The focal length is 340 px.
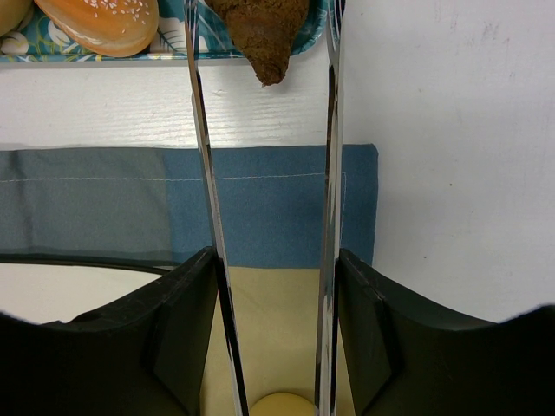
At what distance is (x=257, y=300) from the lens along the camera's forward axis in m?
0.237

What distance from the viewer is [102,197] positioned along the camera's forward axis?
23.1cm

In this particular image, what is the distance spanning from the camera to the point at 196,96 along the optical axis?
0.219 metres

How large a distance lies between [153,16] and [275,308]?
195 mm

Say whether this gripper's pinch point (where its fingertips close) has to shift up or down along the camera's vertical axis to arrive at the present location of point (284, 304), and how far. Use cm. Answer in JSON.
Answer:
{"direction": "down", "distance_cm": 4.7}

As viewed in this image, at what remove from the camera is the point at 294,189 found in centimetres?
22.4

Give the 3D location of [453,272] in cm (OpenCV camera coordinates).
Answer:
(12.1, 4.5, 23.0)

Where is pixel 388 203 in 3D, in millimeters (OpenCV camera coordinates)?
(75, -2, 224)

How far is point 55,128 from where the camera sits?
0.228 metres

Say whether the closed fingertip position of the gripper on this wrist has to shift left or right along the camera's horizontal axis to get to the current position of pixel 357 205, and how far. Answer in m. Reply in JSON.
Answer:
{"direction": "right", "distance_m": 0.054}

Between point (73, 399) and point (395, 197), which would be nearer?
point (73, 399)

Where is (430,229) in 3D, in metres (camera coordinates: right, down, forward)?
(0.104, 0.015, 0.226)

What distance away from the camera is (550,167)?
21.5 centimetres

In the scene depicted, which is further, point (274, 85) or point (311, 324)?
point (311, 324)

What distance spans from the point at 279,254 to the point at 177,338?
0.144 m

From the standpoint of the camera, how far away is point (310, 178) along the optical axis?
22.2cm

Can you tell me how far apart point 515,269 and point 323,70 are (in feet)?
0.605

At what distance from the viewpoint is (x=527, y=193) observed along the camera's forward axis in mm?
218

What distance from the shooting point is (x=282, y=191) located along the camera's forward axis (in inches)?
8.85

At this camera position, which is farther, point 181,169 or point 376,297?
point 181,169

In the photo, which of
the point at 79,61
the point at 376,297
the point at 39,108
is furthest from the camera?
the point at 39,108

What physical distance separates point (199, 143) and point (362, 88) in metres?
0.109

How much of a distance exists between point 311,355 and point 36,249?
0.209 meters

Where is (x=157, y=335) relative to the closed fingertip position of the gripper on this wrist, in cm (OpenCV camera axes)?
(-2.7, 0.8, -7.2)

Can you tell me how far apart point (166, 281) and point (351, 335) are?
0.061 m

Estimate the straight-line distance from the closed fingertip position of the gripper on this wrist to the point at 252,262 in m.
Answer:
0.087

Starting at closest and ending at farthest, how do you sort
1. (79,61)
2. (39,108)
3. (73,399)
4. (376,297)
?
(73,399) < (376,297) < (79,61) < (39,108)
